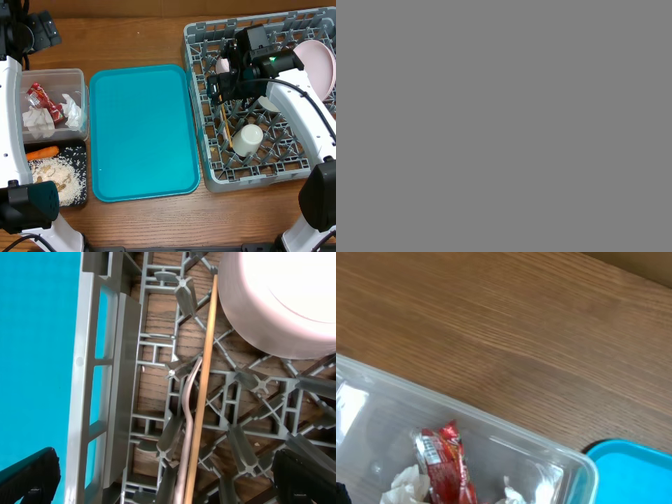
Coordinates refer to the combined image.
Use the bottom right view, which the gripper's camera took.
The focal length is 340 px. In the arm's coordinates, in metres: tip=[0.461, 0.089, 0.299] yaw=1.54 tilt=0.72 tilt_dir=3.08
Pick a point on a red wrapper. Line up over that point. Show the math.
Red wrapper: at (451, 485)
Where the gripper would land: (504, 480)
Error right in the picture ≈ -0.055 m
Error up in the picture ≈ -0.006 m
Picture right, in the arm's axes = (cos(yaw), sin(yaw)) = (cos(1.54), sin(1.54)) = (0.031, 1.000)
Picture up, in the arm's axes = (-sin(yaw), cos(yaw)) = (-1.000, 0.031)
Move = error right · picture right + error up · picture up = -0.055 · (0.031, 1.000) + (-0.006) · (-1.000, 0.031) = (0.004, -0.055) m
Target = tip + move = (0.461, 0.089) + (0.004, -0.055) = (0.465, 0.034) m
Distance to move = √(0.004² + (-0.055)²) = 0.055 m
Lined up before moving (within 0.02 m)? 0.055 ≥ 0.02, so no
